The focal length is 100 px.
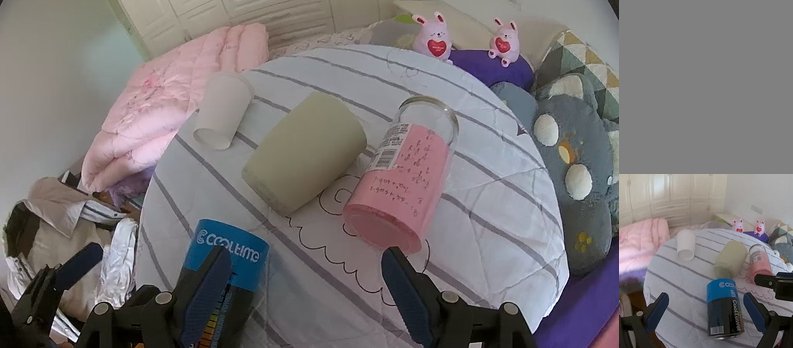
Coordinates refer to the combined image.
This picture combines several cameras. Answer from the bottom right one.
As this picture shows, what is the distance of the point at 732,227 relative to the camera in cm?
76.2

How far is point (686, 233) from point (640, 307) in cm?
100.7

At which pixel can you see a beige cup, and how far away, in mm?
(729, 261), 229 mm

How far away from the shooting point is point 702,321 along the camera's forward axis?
16.7 centimetres

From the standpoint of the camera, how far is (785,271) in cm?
29.3

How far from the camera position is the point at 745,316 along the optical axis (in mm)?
178

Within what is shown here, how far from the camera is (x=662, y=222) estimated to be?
1.195 metres

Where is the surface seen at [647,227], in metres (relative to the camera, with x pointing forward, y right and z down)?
(0.944, -0.693, -0.413)

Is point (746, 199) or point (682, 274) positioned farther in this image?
point (746, 199)

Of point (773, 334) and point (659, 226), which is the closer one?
point (773, 334)

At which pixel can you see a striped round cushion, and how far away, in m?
[679, 282], 0.240 m

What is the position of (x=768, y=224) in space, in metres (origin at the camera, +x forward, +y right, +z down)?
(1.077, 0.882, -0.523)

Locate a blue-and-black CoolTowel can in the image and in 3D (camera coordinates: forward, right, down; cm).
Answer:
[724,308], at (13.8, 2.9, 7.6)

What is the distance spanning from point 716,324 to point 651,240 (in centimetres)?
85.7

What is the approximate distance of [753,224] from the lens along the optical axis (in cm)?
135.8

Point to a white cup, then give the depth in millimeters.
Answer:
(685, 246), 279 millimeters

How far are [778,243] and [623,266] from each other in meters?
1.423

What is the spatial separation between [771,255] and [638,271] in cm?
95.7

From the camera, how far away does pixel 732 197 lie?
5.304 ft

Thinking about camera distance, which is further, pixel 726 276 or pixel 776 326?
pixel 726 276

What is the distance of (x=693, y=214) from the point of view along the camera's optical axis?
1858mm
